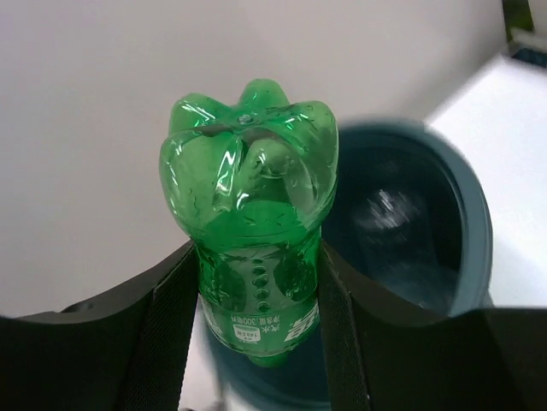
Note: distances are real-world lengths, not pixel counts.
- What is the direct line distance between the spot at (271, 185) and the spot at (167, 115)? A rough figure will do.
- 39 cm
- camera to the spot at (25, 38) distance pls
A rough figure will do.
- 34 cm
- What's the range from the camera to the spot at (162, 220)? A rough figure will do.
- 55 cm
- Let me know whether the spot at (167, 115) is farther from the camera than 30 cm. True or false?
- true
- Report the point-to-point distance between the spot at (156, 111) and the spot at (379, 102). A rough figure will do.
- 34 cm
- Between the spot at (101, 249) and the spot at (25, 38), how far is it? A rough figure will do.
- 31 cm
